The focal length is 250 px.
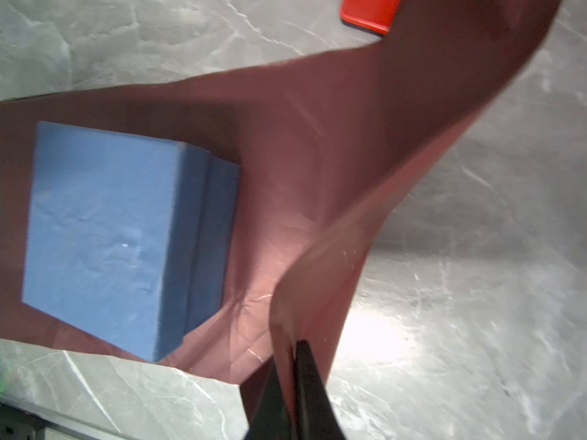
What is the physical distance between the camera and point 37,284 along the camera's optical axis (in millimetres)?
177

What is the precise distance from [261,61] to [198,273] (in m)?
0.17

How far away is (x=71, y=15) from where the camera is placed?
0.26 meters

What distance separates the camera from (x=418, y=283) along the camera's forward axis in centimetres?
17.8

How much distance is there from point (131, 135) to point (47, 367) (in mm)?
317

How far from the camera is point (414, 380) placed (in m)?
0.18

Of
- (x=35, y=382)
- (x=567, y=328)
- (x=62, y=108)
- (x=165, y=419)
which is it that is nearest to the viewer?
(x=567, y=328)

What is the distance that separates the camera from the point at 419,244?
0.18 metres

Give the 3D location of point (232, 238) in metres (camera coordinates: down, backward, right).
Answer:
(0.014, -0.215, -0.053)

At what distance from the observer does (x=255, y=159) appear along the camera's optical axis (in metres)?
0.21

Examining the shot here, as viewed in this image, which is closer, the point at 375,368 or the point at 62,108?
the point at 375,368

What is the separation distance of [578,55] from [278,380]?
237 millimetres

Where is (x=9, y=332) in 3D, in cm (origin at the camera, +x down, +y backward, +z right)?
(13.1, -30.8, -35.5)

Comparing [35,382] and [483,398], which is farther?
[35,382]

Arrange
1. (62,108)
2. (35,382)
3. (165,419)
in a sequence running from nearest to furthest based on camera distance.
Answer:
(165,419), (62,108), (35,382)

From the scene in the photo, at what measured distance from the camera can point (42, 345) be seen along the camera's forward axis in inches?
11.53

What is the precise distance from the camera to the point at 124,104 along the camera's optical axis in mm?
243

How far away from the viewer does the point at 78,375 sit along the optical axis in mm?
278

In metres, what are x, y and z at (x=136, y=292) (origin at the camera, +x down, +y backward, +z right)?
(0.042, -0.154, -0.099)

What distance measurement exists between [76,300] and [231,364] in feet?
0.42

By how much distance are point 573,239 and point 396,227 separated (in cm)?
10.2

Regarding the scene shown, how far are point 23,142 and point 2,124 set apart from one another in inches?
1.84

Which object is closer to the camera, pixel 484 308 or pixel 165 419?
pixel 484 308
